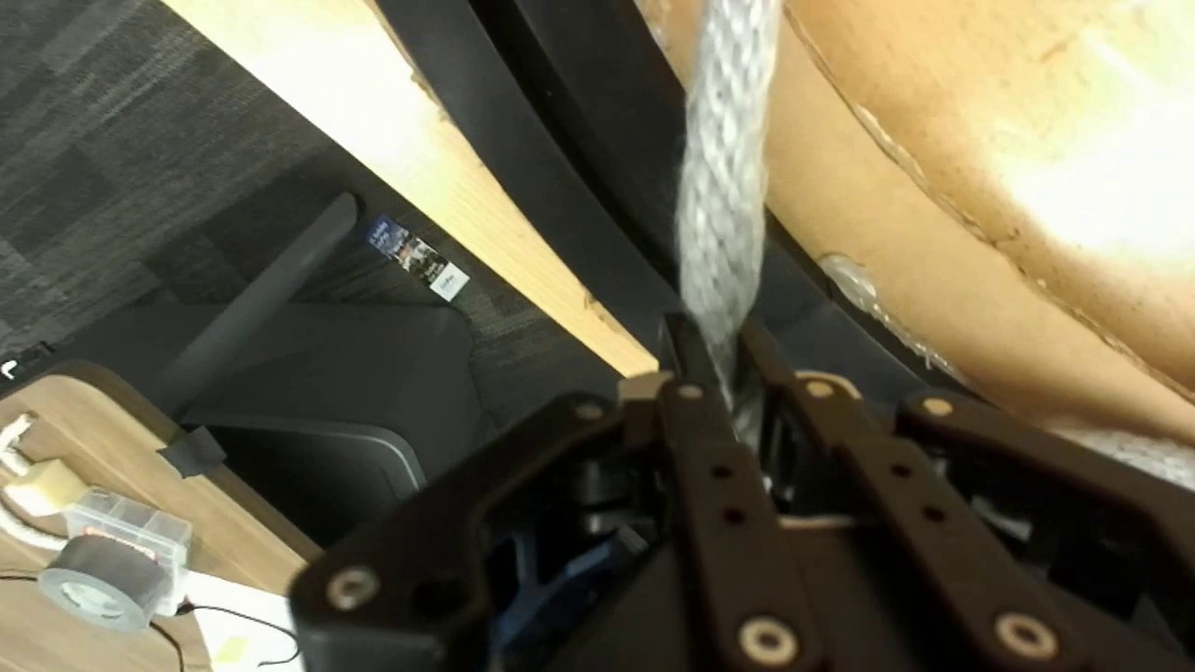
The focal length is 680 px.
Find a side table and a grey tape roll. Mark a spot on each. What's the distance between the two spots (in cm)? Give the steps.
Side table: pixel (107, 438), depth ≈ 70.1 cm
Grey tape roll: pixel (113, 558), depth ≈ 73.2 cm
Difference across the image ≈ 13.4 cm
Depth difference = 73.2 - 70.1 = 3.1 cm
Straight-line distance = sqrt(difference across the image^2 + depth difference^2) = sqrt(13.4^2 + 3.1^2) = 13.8 cm
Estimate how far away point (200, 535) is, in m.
0.75
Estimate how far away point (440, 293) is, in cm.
133.9
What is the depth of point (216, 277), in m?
1.40
